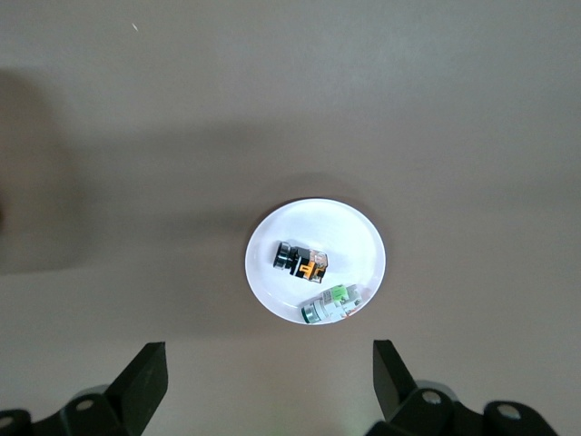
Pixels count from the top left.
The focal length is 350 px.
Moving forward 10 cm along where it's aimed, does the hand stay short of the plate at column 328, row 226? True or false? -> true
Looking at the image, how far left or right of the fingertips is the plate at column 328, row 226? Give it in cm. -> 6.0 cm right
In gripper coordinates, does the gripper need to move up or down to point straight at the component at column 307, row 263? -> down
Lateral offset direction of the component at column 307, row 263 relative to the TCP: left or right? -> right
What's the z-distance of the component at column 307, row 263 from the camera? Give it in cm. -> around 44.1 cm
